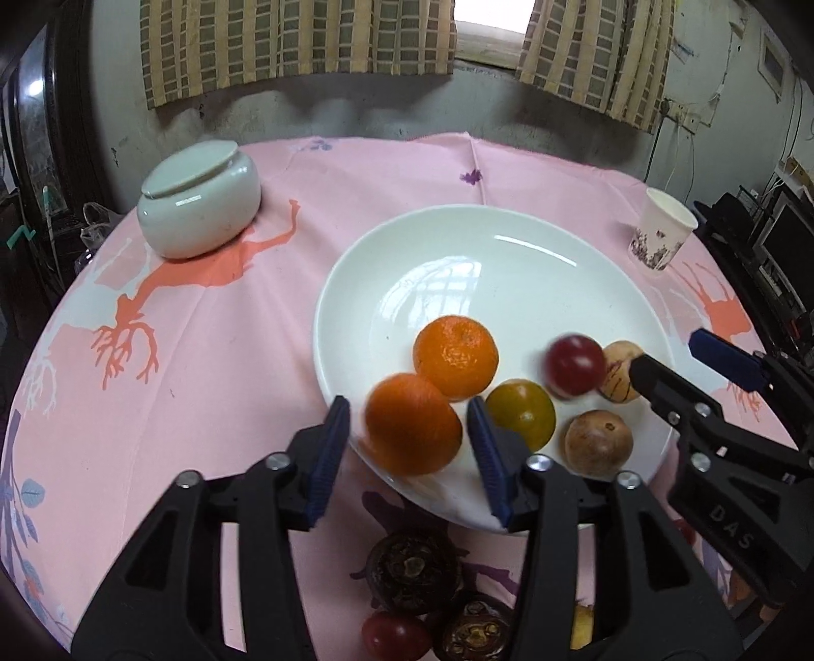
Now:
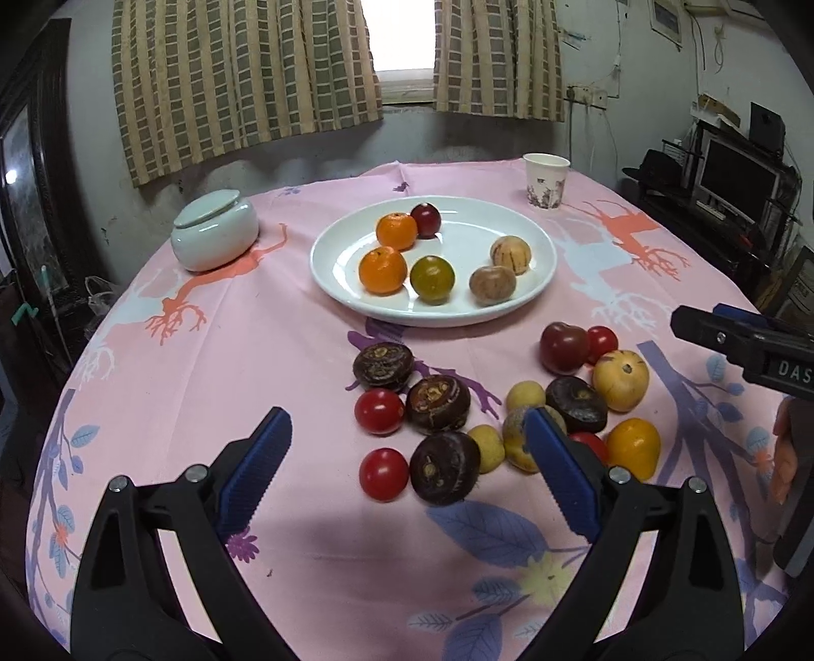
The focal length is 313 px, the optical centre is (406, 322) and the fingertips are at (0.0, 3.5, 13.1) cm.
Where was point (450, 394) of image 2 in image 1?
[499, 644]
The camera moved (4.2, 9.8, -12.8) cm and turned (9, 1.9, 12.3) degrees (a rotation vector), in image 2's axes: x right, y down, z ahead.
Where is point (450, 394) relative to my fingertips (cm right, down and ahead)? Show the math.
Same point in image 1: (499, 644)
Lens distortion: too large to triangulate
Depth by eye ≈ 18.4 cm
Right of the camera = (x - centre x) · depth / focal length = (450 - 406) · 18.4 / 313 = 2.6 cm
Down from the camera = (y - centre y) · depth / focal length = (394 - 322) · 18.4 / 313 = 4.2 cm
Offset = (right, down, depth) - fingertips = (2.6, 4.2, 18.4) - (0.0, 3.5, 13.1) = (2.6, 0.7, 5.3) cm
Between the fingers? no
